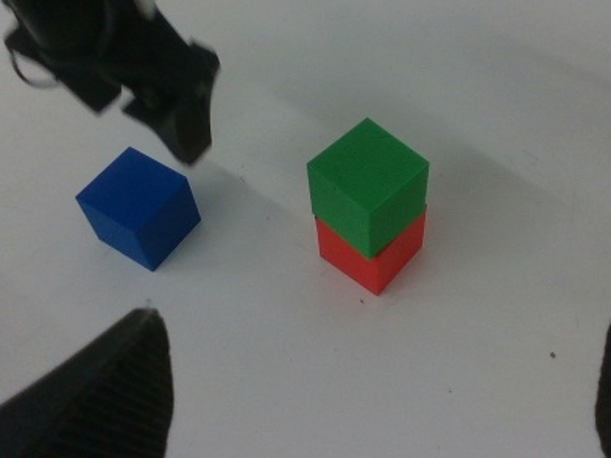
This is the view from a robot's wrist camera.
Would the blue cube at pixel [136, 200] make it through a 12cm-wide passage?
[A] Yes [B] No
A
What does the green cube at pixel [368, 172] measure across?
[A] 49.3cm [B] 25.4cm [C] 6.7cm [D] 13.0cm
C
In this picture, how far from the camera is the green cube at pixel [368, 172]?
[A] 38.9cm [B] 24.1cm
A
